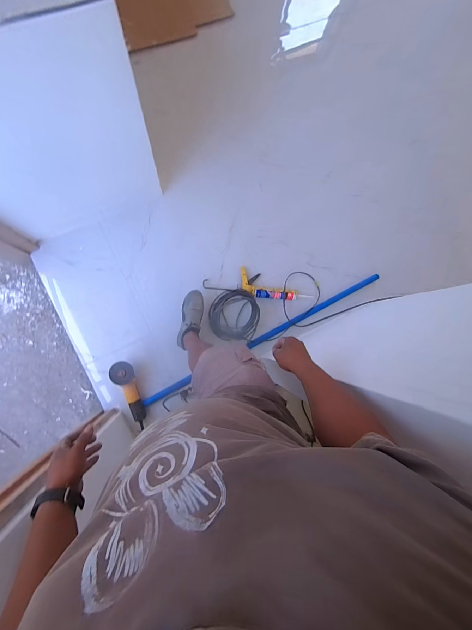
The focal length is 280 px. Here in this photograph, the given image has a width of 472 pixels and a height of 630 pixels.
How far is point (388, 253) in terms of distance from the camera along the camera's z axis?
1479mm

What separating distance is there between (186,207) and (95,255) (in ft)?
1.613

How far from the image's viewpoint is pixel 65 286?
4.153 ft

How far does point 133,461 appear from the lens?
347 millimetres

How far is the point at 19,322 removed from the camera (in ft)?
4.260

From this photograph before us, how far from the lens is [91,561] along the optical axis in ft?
0.763

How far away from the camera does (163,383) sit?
1278 millimetres

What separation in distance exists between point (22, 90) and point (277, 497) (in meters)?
0.988

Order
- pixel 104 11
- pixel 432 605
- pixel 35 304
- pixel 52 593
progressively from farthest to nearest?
1. pixel 35 304
2. pixel 104 11
3. pixel 52 593
4. pixel 432 605

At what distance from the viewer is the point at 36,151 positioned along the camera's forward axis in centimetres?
85.3

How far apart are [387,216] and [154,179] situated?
1.210 metres

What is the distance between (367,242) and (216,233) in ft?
2.659

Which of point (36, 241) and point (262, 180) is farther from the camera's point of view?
point (262, 180)

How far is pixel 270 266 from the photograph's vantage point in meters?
1.410

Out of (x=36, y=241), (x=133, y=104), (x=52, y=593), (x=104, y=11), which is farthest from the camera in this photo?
(x=36, y=241)

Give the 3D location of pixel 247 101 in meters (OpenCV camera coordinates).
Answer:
(0.067, -1.286, 1.663)

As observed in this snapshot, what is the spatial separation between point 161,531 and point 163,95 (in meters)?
1.930

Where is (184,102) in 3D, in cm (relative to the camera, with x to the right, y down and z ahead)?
(-29.2, -119.8, 155.7)

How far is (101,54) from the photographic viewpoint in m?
0.640

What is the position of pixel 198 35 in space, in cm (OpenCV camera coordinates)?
(-19.4, -145.4, 143.4)

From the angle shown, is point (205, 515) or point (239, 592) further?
point (205, 515)

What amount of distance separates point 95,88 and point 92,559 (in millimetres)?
968

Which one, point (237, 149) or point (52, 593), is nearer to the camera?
point (52, 593)
